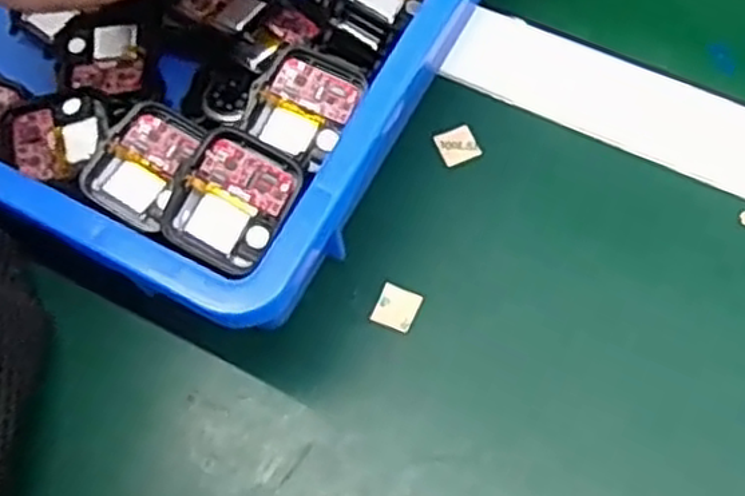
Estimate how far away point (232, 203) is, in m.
0.279
